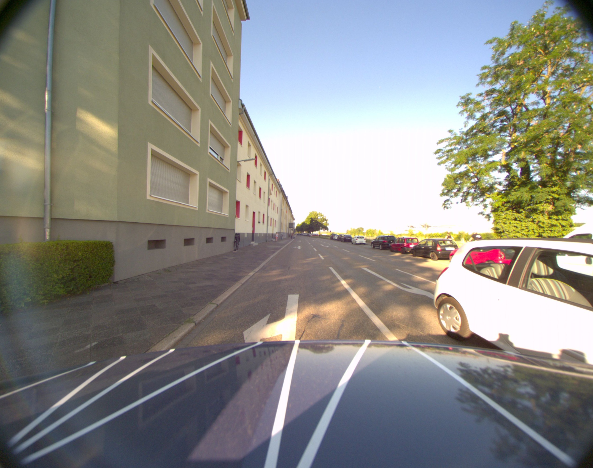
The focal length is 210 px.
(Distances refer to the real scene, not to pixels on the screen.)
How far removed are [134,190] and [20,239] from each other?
2.39 metres

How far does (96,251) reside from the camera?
15.4ft

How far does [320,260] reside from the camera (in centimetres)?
1221

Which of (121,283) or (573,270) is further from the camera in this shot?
(121,283)

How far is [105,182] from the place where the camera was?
5.15 m

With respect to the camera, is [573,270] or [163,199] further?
[163,199]

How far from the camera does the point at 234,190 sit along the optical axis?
14575 mm

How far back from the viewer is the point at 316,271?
356 inches

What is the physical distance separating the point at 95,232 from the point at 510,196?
22.2 meters

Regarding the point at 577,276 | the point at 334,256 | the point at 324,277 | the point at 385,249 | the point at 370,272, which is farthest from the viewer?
the point at 385,249

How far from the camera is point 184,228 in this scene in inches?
334

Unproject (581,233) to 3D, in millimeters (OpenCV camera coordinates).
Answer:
(8652, -99, 6350)

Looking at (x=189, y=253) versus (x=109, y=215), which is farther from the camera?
(x=189, y=253)

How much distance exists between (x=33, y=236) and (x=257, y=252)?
1179 cm

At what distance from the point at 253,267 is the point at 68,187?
21.2 ft

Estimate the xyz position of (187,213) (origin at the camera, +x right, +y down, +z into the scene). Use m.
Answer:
(-4.59, -0.96, 8.69)

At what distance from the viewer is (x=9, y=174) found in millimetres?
4303

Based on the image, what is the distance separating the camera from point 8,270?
328 centimetres

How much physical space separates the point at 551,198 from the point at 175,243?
70.1ft

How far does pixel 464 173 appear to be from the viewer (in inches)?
646

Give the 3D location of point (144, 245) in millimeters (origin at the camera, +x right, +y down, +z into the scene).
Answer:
(-4709, 279, 6422)

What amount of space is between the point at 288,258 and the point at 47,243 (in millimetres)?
10200

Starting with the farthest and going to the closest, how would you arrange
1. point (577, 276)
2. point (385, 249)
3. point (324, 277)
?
point (385, 249), point (324, 277), point (577, 276)
